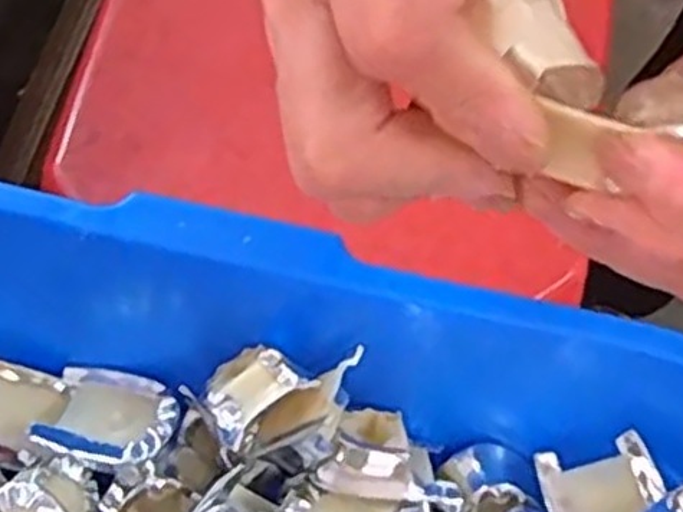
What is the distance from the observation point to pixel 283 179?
0.52 meters

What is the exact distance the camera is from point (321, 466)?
35.4 centimetres

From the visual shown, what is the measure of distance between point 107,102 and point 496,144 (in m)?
0.39

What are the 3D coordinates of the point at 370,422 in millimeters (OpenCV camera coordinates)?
(10, 64, 368)

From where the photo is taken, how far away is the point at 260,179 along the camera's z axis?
517 millimetres

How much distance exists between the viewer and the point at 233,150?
51.8 centimetres

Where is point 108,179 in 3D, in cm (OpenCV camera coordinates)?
(-12.5, -4.1, 50.2)

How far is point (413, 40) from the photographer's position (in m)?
0.16

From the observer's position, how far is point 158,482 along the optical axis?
1.204ft

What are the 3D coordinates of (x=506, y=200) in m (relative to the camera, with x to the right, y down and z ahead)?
(0.034, -0.012, 0.206)

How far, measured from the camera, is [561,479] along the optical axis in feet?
1.16

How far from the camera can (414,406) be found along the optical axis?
371mm

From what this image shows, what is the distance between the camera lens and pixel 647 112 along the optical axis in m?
0.19
